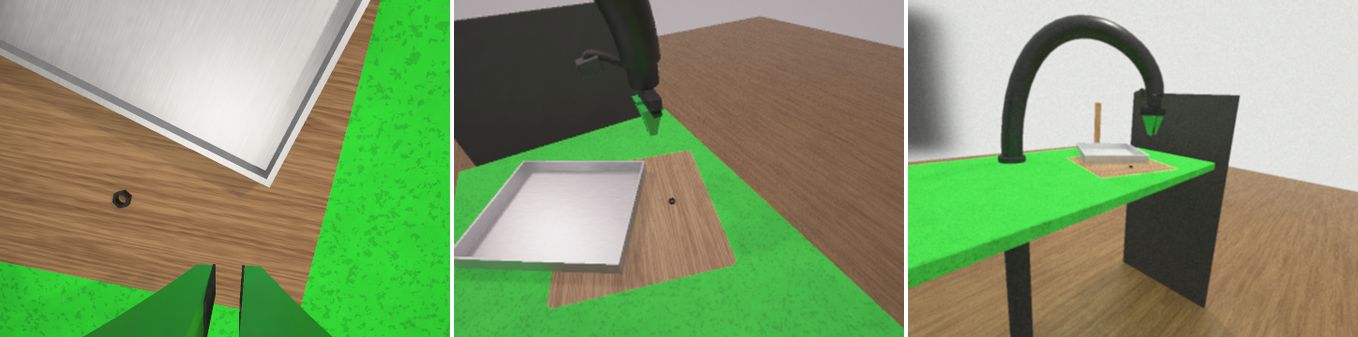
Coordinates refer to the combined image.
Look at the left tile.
Question: Check whether the distance from the camera to the nut seen at (118, 201) exceeds 6.3 inches. (yes/no)
Answer: yes

Question: So how far away from us is the spot at (83, 85) in this picture? Use a full sentence.
Answer: Looking through the camera, the spot at (83, 85) is about 9.2 inches away.

Question: What is the true 3D distance from the spot at (62, 158) to the nut seen at (118, 201)? Use a full sentence.
Answer: As the crow flies, the spot at (62, 158) to the nut seen at (118, 201) is 2.3 inches.

